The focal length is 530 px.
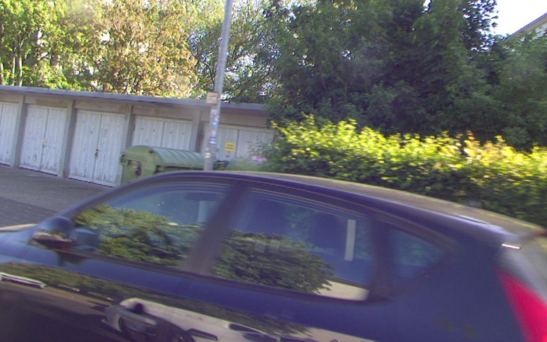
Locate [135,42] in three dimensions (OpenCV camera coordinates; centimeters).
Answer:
(-709, -644, 2796)

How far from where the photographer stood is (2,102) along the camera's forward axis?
20779 mm

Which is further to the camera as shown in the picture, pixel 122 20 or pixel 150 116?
pixel 122 20

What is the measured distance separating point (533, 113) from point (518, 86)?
2.05 ft

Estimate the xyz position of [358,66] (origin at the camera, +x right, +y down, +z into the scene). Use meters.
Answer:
(1.92, -2.27, 11.76)

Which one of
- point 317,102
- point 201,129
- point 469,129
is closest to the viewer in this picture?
point 469,129

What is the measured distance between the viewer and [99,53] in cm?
2694

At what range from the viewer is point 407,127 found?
483 inches

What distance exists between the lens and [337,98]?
12.4m

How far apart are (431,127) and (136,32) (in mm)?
19601

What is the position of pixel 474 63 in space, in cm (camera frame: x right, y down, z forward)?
(474, -244, 1215)

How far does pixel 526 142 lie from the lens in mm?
10528

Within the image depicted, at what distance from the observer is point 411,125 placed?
12.6 metres

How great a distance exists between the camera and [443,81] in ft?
40.3

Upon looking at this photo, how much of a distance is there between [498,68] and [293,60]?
187 inches

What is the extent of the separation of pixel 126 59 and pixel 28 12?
25.3 feet

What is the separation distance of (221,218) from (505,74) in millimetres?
10193

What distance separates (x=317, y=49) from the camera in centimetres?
1160

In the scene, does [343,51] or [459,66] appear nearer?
[459,66]

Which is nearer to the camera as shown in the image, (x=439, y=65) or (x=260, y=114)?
(x=439, y=65)

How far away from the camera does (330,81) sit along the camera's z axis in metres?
12.7

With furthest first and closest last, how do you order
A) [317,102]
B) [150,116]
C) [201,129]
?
1. [150,116]
2. [201,129]
3. [317,102]

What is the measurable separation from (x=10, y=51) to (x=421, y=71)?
1247 inches
